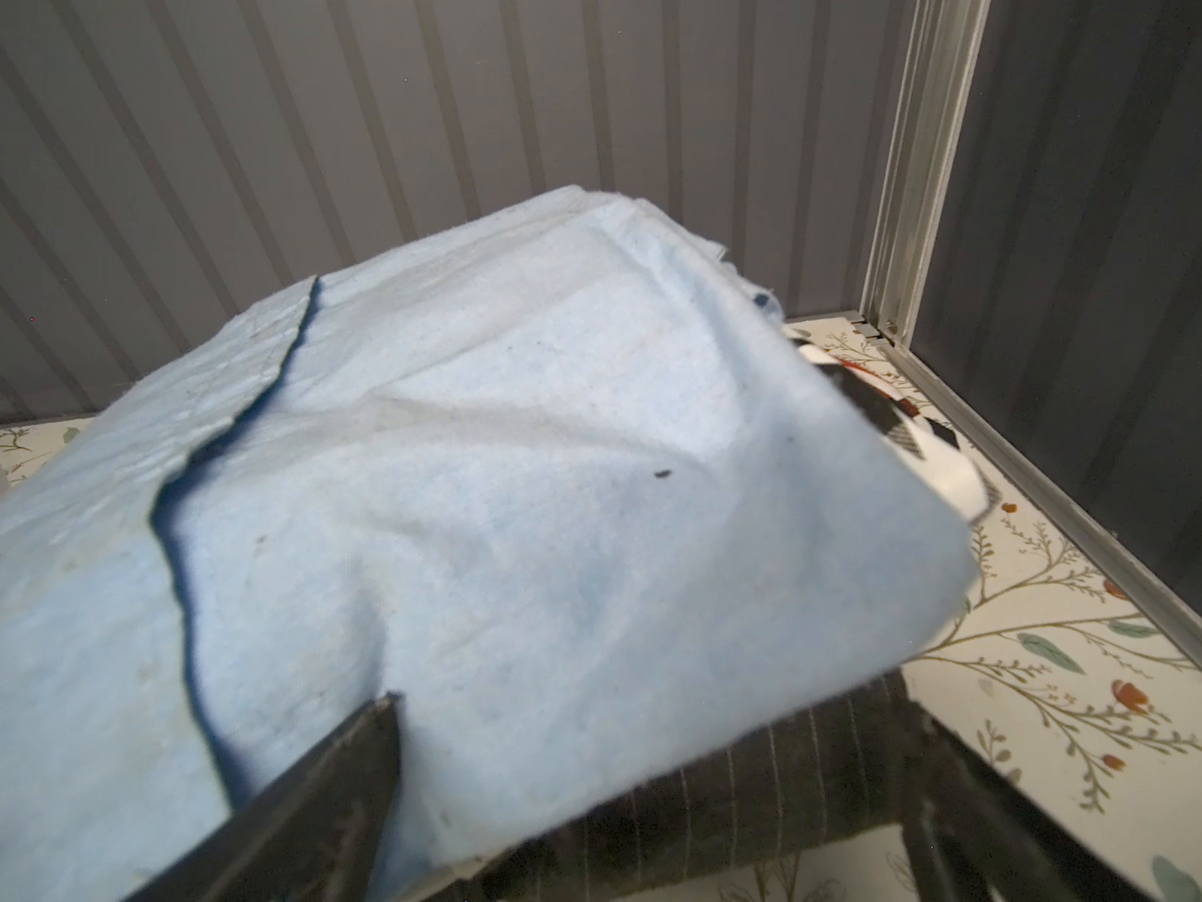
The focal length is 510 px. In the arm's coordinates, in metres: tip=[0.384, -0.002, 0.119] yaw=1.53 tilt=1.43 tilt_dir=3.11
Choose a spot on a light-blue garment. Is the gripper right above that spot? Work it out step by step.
Light-blue garment: at (549, 509)
Spot straight below the gripper: (658, 824)
Error right in the image ≈ -0.019 m
Error up in the image ≈ 0.025 m
Image right, in the arm's axes = (cos(yaw), sin(yaw)) = (cos(1.53), sin(1.53)) = (0.041, 0.999)
Image up, in the arm's axes = (-sin(yaw), cos(yaw)) = (-0.999, 0.041)
Move = error right × image right + error up × image up = -0.019 × (0.041, 0.999) + 0.025 × (-0.999, 0.041) = (-0.026, -0.018) m
New position = tip + move = (0.384, -0.002) + (-0.026, -0.018) = (0.358, -0.020) m
Length of the move = √((-0.026)² + (-0.018)²) = 0.032 m
Lined up (within 0.02 m)? 0.032 ≥ 0.02, so no
